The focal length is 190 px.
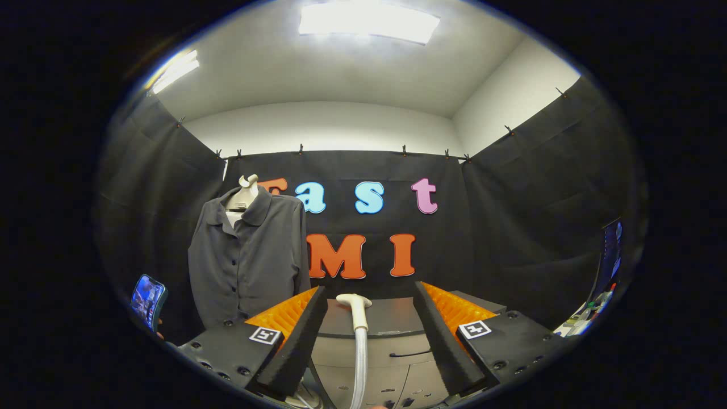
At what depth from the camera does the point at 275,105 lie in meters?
2.397

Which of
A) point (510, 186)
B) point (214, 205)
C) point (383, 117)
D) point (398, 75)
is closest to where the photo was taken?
point (214, 205)

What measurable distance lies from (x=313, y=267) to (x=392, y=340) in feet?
2.940

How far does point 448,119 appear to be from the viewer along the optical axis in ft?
9.142

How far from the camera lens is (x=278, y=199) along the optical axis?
22.62 inches

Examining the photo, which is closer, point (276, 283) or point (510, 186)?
point (276, 283)

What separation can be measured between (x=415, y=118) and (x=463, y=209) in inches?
84.16

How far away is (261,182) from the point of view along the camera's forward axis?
51.89 inches

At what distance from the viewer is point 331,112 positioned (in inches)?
96.70

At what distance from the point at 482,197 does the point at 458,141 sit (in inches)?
71.22

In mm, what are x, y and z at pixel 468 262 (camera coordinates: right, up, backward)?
(789, -462, -1278)

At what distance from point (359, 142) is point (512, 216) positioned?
2.027 m

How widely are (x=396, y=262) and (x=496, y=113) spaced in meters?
2.392

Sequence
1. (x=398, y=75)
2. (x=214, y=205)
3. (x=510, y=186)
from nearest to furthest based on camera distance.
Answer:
1. (x=214, y=205)
2. (x=510, y=186)
3. (x=398, y=75)

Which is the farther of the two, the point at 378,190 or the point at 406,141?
the point at 406,141

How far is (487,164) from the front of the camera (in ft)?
4.315

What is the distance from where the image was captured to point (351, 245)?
3.991 feet

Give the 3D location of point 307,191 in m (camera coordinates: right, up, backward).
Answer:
(-0.457, 0.171, -1.314)

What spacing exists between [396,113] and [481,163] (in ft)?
6.261

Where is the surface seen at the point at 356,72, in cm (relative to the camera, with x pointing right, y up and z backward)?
(-18.6, 226.5, -191.3)

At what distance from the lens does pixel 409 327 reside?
1.251 ft

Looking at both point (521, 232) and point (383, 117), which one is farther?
point (383, 117)

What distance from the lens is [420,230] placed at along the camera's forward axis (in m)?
1.322
